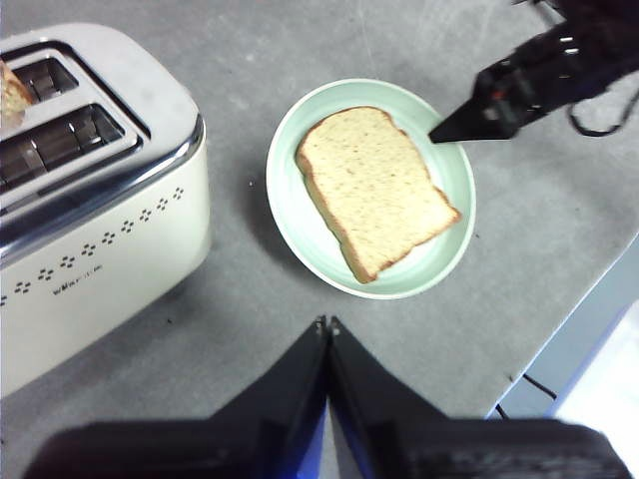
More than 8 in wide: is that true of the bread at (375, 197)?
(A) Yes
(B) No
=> B
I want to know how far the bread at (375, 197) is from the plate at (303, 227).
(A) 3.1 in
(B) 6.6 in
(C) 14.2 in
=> A
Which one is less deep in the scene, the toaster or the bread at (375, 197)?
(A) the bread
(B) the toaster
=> B
